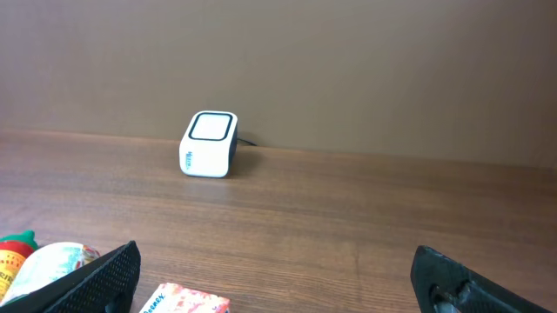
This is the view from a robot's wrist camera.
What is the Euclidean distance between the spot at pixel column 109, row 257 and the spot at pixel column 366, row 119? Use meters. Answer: 0.570
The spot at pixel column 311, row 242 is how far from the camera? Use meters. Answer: 0.371
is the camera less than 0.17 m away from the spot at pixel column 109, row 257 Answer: Yes
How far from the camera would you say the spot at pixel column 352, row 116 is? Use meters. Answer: 0.588
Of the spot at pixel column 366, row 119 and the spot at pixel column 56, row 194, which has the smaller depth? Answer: spot at pixel column 56, row 194
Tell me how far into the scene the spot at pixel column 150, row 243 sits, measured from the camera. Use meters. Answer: 0.355
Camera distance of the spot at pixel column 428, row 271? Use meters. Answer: 0.085
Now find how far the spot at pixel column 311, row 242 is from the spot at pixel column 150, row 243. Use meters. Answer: 0.205
